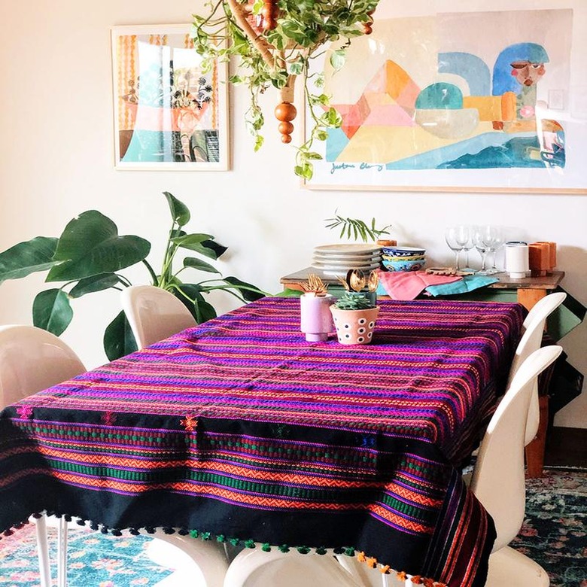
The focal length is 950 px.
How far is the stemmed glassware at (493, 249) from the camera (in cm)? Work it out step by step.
Edge pixels: (494, 227), (496, 271)
Actual span ≈ 19.9 cm
Span in the image = √((496 − 494)² + (271 − 227)²) = 44 px
Depth = focal length × actual span / span in the image = 950 × 19.9 / 44 = 429.7 cm
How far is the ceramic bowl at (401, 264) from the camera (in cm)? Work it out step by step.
Edge pixels: (382, 264), (425, 263)
Actual span ≈ 18.5 cm
Span in the image = √((425 − 382)² + (264 − 263)²) = 43 px
Depth = focal length × actual span / span in the image = 950 × 18.5 / 43 = 408.7 cm
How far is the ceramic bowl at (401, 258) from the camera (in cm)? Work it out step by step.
Edge pixels: (382, 258), (424, 257)
Actual span ≈ 17.9 cm
Span in the image = √((424 − 382)² + (258 − 257)²) = 42 px
Depth = focal length × actual span / span in the image = 950 × 17.9 / 42 = 404.9 cm
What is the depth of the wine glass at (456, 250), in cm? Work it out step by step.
Edge pixels: (451, 228), (458, 270)
Actual span ≈ 18.9 cm
Span in the image = √((458 − 451)² + (270 − 228)²) = 43 px
Depth = focal length × actual span / span in the image = 950 × 18.9 / 43 = 417.6 cm
